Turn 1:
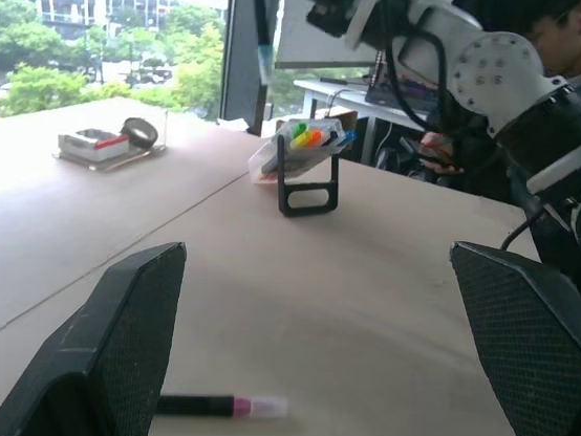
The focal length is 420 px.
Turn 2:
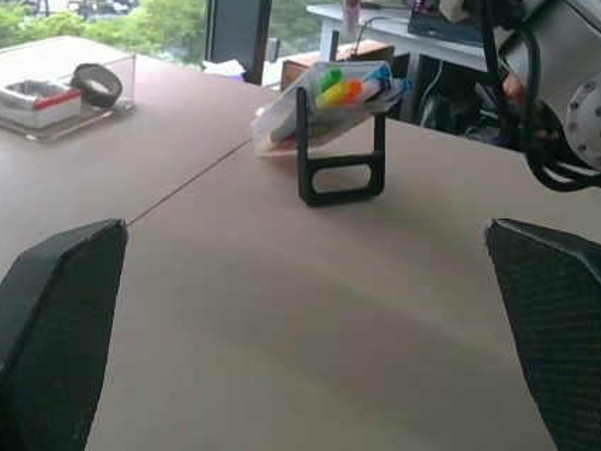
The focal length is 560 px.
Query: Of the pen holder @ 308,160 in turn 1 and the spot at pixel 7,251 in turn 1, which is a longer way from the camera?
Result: The pen holder @ 308,160 in turn 1
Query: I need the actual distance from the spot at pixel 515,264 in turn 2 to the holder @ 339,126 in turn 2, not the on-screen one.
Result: 358mm
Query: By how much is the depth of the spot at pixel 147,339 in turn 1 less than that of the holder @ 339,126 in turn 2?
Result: 373mm
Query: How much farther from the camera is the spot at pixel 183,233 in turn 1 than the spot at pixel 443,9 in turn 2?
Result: 123mm
